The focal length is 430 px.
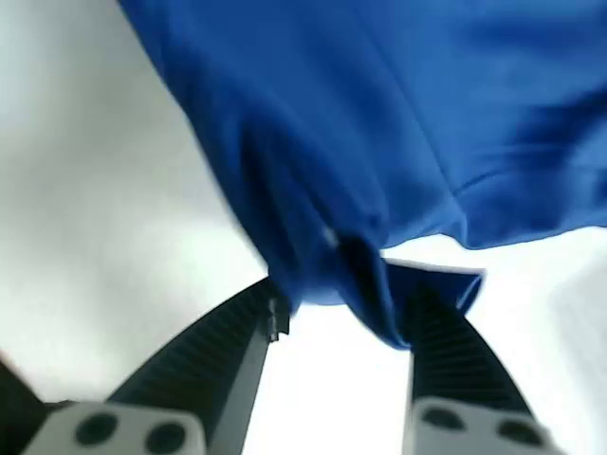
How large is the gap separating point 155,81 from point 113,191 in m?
0.052

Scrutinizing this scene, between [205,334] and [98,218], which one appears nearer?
[205,334]

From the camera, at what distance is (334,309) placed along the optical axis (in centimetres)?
21.4

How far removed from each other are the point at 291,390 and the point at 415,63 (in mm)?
170

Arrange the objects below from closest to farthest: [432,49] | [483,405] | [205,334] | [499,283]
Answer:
[483,405], [205,334], [432,49], [499,283]

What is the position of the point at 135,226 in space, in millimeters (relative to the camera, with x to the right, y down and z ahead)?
(-82, -1, 197)

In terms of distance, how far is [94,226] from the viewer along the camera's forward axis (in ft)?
0.643

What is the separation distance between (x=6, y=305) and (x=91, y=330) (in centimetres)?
4.0

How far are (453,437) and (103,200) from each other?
0.577ft

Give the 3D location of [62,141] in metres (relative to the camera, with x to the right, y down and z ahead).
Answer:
(-0.108, -0.037, 0.185)

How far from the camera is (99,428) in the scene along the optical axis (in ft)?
0.234

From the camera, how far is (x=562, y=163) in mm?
188

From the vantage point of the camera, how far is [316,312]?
215 mm

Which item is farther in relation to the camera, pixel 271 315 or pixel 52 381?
pixel 52 381

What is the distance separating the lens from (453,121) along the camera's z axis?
184 mm

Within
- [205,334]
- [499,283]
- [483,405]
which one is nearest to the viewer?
[483,405]

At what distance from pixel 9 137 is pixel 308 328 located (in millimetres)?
159

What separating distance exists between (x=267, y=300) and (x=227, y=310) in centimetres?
1.3

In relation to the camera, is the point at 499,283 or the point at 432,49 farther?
the point at 499,283

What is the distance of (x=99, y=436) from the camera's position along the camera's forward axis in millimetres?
70

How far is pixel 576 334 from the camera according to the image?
22.6cm

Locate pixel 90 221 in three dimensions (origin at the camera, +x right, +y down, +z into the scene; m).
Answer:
(-0.101, -0.003, 0.195)

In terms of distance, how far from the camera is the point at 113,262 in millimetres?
201
